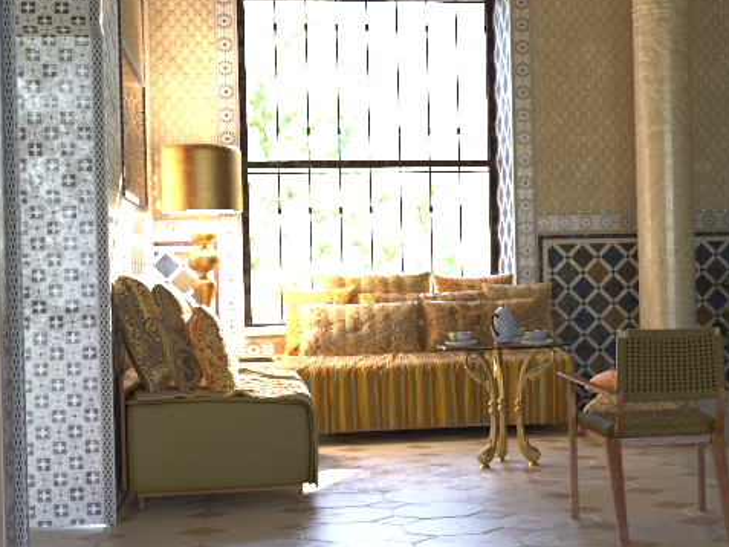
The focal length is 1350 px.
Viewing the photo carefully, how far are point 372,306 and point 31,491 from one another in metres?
5.16

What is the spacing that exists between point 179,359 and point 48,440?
42.3 inches

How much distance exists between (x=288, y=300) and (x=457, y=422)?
2.14m

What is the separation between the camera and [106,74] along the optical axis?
363 inches

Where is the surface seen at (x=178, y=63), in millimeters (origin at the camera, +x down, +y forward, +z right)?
(-2100, 13814, -1845)

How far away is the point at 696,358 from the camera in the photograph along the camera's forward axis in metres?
7.66

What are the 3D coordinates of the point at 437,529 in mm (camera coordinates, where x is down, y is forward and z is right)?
(1552, 8186, 447)

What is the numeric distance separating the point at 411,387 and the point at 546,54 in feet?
13.0

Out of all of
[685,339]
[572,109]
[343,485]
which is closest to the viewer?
[685,339]

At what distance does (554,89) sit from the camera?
14.1 meters

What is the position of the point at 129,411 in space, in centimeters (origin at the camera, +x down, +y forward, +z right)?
(92, 919, -155)

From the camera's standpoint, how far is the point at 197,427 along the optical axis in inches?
362

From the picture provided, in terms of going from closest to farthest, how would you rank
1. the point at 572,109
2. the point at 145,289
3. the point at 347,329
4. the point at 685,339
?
the point at 685,339, the point at 145,289, the point at 347,329, the point at 572,109

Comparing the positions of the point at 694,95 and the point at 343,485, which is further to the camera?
the point at 694,95

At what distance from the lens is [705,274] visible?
14265 mm

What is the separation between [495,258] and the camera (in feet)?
49.3

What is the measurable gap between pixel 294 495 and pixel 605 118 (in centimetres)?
631

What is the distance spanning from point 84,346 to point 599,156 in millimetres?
7069

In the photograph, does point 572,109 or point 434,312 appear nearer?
point 434,312

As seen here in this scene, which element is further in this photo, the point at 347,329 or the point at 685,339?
the point at 347,329

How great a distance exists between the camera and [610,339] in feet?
46.5

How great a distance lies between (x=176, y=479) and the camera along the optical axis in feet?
30.2

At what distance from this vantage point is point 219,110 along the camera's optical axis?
545 inches
